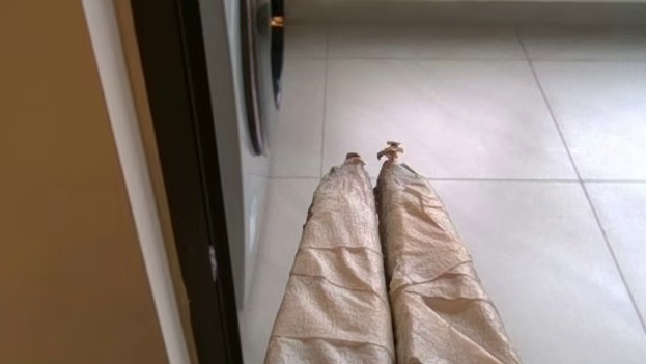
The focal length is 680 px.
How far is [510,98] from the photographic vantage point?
1672mm

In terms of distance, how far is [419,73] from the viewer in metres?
1.754

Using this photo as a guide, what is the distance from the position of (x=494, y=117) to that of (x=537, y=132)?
0.107 meters

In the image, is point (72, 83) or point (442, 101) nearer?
point (72, 83)

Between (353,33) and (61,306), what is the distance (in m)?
1.459

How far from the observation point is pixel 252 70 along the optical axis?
0.943 metres

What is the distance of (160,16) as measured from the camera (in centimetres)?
49.7

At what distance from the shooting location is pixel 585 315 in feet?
3.905

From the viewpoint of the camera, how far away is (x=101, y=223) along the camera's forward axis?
1.667ft

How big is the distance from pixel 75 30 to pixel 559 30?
1.725 metres

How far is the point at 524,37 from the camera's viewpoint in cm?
187.7

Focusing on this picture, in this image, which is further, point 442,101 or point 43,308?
point 442,101

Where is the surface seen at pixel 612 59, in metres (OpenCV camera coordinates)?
(0.765, -0.319, 1.800)

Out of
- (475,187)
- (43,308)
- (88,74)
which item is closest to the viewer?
(88,74)

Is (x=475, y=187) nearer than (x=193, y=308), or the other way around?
(x=193, y=308)

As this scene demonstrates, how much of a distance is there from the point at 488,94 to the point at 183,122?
4.136 feet

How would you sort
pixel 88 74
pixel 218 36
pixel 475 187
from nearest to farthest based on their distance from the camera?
1. pixel 88 74
2. pixel 218 36
3. pixel 475 187

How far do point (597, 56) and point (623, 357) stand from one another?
3.123ft

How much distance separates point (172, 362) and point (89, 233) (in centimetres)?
17.8

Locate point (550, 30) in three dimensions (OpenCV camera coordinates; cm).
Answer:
(63.4, -41.7, 190.4)

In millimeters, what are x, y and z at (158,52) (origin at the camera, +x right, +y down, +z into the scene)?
(-124, -97, 513)

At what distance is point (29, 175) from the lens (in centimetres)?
47.9

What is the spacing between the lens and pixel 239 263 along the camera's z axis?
3.436ft
